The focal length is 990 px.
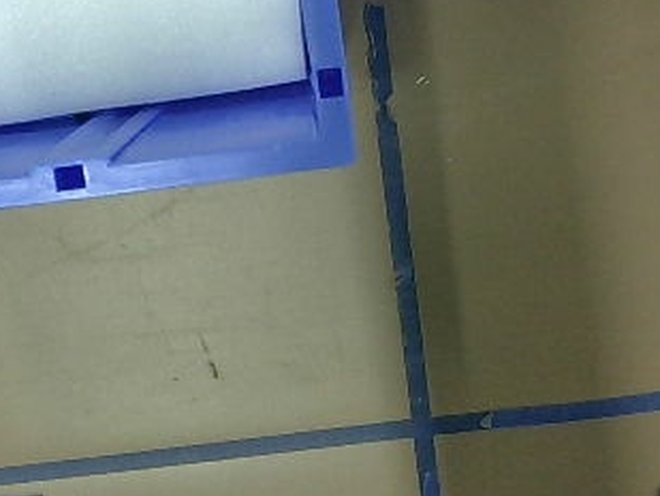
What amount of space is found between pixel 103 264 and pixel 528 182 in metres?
0.21

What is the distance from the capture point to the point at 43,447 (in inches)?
20.60

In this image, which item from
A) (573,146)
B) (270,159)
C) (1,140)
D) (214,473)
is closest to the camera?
(270,159)

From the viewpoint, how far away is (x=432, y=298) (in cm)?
50.3

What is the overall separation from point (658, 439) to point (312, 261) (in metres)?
0.20

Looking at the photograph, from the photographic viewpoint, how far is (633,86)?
47.5cm

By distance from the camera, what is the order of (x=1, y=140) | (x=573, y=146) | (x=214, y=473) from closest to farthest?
(x=1, y=140)
(x=573, y=146)
(x=214, y=473)

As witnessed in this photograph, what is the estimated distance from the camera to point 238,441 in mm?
523

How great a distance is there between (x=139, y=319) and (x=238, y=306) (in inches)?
2.00

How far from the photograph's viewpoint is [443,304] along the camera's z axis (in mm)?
504

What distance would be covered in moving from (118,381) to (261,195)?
124 millimetres

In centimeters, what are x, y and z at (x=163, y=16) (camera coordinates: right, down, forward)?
(-7.4, -10.3, 42.9)

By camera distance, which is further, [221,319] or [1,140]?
[221,319]

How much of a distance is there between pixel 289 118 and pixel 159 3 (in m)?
0.09

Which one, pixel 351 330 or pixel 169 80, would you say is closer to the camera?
pixel 169 80

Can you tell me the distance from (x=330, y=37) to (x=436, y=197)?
171mm

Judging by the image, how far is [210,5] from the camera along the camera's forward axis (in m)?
0.43

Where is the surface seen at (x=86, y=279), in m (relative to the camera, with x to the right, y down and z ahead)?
(-0.123, 0.016, 0.498)

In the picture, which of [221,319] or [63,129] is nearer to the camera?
[63,129]

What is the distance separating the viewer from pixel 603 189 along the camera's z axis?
0.49 metres

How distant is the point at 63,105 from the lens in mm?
437

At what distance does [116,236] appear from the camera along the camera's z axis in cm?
49.2

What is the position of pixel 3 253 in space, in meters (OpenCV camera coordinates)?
(-0.165, 0.003, 0.494)
